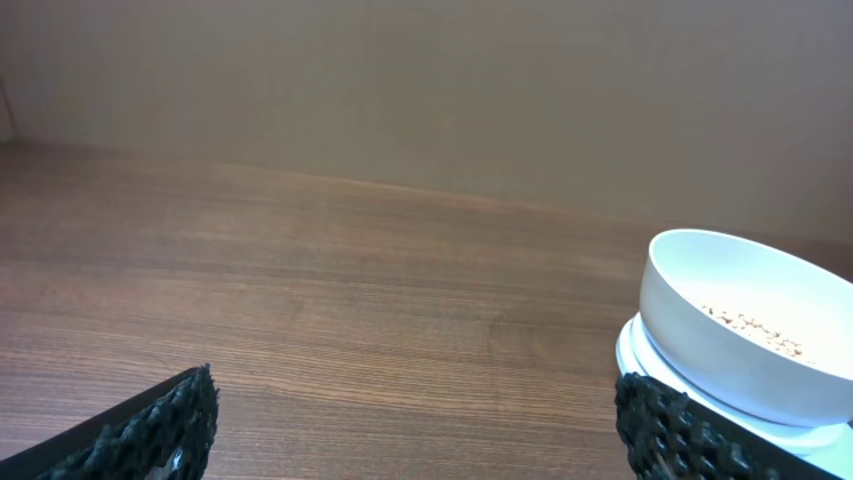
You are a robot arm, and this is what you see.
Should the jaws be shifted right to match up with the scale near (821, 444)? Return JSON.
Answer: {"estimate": true}
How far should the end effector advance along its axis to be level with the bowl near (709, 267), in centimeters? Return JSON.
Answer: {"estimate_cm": 25.5}
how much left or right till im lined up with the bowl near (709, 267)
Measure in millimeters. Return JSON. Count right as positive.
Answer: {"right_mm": 245}
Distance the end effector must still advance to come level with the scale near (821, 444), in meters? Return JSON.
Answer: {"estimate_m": 0.118}
